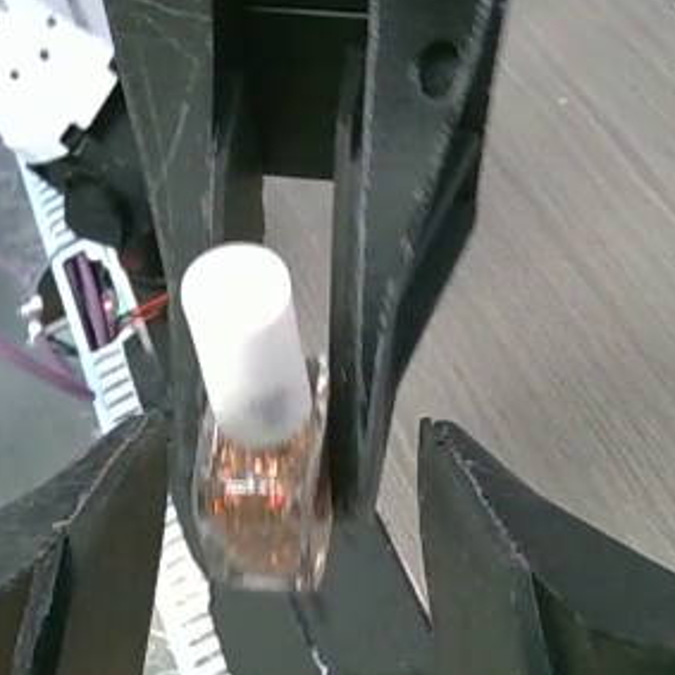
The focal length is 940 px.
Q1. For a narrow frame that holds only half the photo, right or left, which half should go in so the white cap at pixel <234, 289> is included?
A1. left

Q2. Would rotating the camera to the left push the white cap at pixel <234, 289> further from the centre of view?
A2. no

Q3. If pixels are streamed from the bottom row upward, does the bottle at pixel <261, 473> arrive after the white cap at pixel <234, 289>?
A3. no

